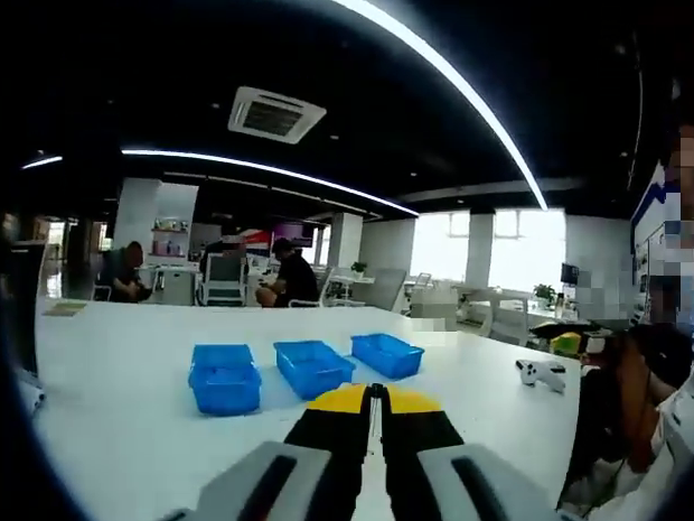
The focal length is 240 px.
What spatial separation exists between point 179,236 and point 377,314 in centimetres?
351.9

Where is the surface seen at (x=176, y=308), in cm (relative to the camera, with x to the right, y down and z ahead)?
(-73.5, 18.2, 79.8)

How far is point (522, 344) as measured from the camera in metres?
1.55

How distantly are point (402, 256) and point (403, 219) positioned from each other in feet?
3.16

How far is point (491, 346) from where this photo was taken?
2.380 ft

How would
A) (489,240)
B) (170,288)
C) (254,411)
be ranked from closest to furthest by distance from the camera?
(254,411), (170,288), (489,240)

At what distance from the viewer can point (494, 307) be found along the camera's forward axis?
1950 mm

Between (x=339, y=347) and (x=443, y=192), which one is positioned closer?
(x=339, y=347)

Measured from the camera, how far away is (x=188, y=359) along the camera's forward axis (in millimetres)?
424

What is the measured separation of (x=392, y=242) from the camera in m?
5.96

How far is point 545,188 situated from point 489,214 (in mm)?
1691

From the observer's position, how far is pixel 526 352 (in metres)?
0.64

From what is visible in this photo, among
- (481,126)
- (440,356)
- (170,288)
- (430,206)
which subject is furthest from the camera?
(430,206)

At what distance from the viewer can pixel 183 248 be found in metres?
3.13

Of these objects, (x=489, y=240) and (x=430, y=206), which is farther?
(x=430, y=206)

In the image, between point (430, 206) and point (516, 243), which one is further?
point (430, 206)

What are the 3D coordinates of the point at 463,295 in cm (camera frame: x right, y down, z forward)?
(245.3, 70.5, 449.2)

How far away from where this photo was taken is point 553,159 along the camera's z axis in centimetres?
209.7

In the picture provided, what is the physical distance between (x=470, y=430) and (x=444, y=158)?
352.8cm

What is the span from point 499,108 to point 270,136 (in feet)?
8.53

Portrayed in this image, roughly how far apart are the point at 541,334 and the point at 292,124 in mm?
2764

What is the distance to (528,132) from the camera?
6.019ft

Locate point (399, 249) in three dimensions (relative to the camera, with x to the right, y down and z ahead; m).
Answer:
(1.297, -0.286, 5.806)
